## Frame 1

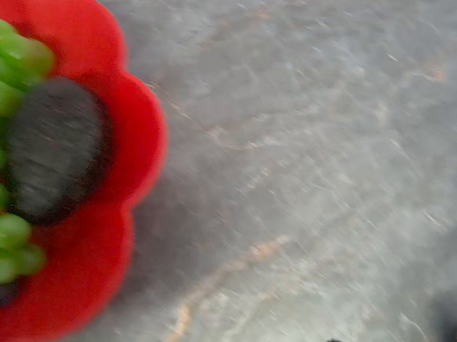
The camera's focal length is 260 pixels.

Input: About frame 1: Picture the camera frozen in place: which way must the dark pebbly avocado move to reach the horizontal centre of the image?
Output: right
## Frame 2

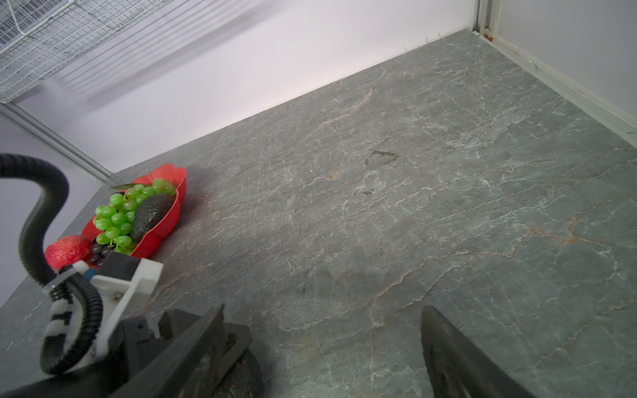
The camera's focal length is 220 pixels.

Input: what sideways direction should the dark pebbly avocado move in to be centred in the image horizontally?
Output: right
